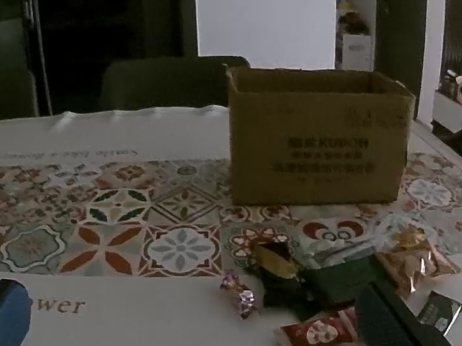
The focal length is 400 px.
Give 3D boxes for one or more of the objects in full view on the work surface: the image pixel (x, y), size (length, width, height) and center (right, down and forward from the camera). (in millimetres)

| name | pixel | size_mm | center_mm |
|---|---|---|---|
| pink wrapped candy | [243, 298] | [48, 18, 20] | [7, 112, 354] |

